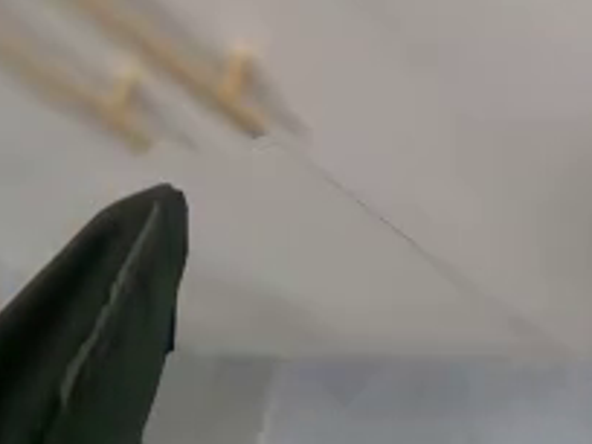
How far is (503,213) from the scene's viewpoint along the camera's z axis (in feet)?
1.886

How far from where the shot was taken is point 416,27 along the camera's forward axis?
0.430 m

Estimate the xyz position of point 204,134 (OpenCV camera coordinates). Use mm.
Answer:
(-51, -51, 584)

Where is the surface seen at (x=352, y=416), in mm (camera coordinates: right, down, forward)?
(69, 224, 1098)

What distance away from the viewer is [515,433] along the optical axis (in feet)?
3.107

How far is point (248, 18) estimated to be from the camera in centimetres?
46.1

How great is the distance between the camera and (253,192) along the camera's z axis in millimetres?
641

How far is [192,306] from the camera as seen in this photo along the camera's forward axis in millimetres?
903

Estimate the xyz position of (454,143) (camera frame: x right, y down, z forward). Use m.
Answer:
(0.088, -0.043, 0.516)

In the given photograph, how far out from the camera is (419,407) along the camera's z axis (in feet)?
3.413

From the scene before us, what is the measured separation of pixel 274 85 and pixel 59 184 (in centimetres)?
25.7

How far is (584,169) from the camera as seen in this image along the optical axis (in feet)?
1.644

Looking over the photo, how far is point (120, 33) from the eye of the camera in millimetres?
504
